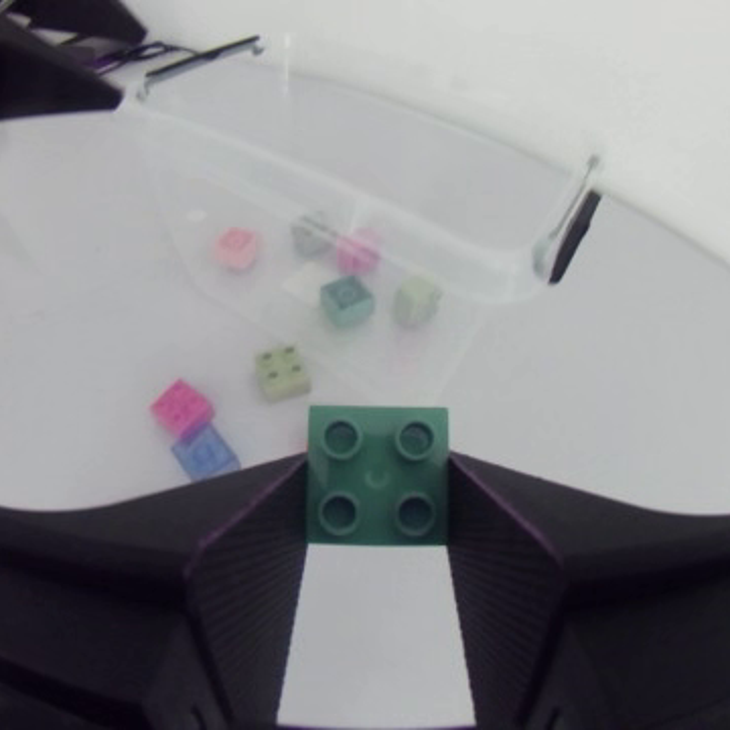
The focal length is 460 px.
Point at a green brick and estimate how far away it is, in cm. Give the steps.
Position in the image: (376, 447)
Endpoints: (377, 408), (377, 544)
Span in pixels = 544 - 408 = 136 px
Real span: about 3.0 cm
Depth = focal length * real span / span in pixels = 460 * 3.0 / 136 = 10.1 cm
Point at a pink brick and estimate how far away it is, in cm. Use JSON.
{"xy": [183, 408], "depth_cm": 28.1}
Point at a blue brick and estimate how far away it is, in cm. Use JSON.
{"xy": [205, 455], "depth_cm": 26.2}
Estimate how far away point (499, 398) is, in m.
0.334
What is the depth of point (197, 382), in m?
0.316
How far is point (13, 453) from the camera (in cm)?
25.6
